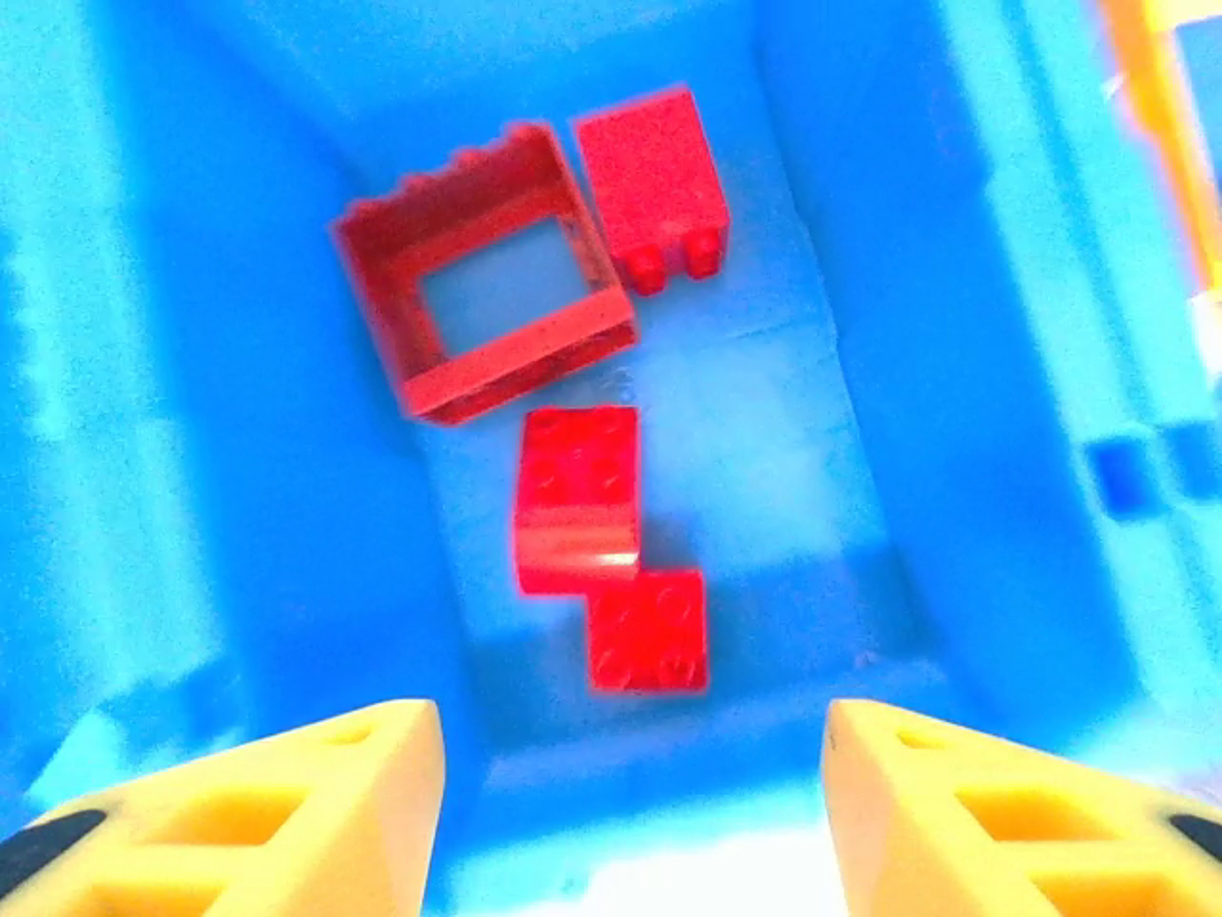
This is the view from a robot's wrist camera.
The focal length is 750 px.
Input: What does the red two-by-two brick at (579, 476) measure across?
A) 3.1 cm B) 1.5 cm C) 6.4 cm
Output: A
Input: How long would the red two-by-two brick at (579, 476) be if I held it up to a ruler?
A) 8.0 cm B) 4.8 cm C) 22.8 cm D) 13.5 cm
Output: B
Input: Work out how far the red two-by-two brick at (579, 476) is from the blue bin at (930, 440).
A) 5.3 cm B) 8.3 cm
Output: B
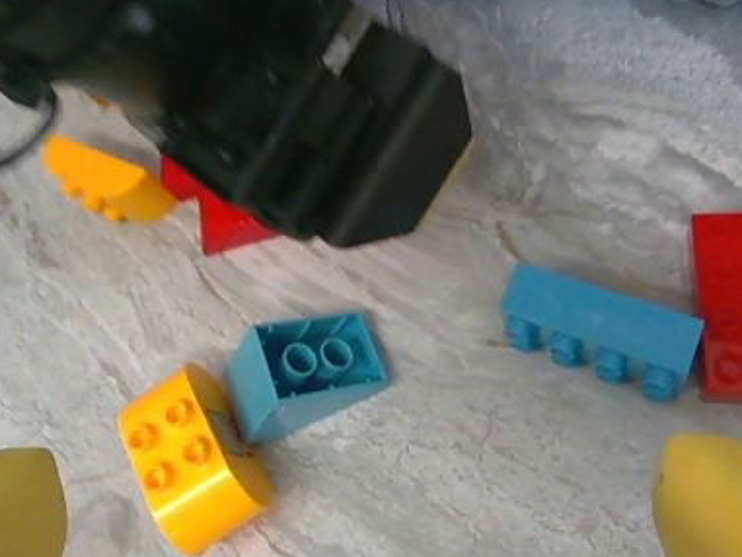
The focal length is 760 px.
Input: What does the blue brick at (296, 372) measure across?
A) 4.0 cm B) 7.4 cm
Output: A
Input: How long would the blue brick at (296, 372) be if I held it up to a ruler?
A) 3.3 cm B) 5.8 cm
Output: B
